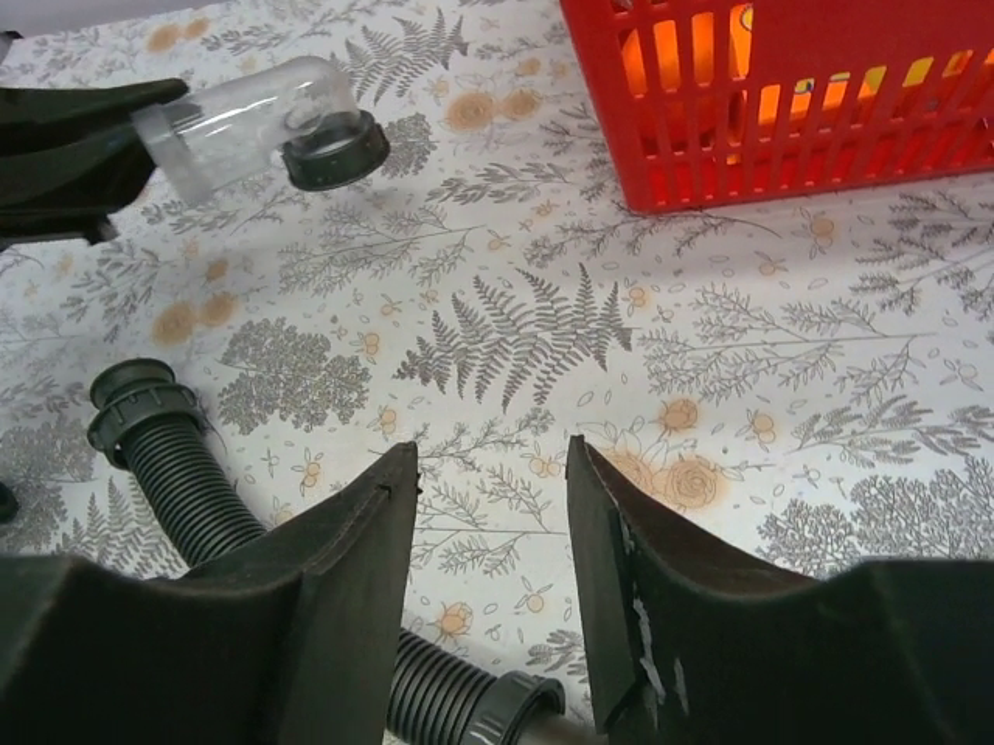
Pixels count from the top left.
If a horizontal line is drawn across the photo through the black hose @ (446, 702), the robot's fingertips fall above it.
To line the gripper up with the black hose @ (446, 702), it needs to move 2.3 cm left.
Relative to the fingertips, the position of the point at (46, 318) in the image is higher.
